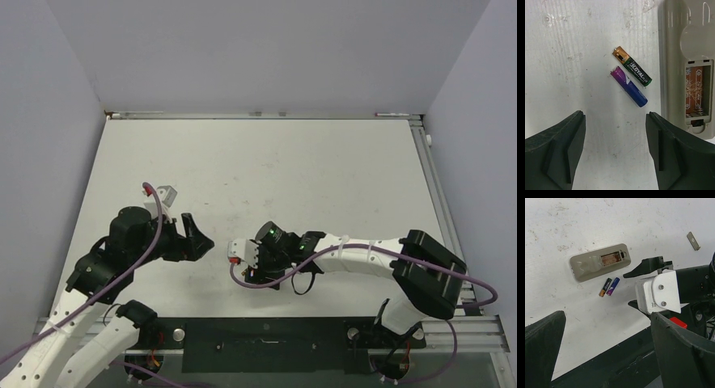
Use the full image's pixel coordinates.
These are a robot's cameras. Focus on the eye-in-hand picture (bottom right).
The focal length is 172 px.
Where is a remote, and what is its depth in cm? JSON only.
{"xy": [600, 262], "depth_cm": 33.6}
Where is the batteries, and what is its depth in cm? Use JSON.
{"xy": [613, 286], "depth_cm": 36.6}
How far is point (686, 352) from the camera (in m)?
0.076
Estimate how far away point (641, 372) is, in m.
0.410
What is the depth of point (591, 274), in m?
0.331
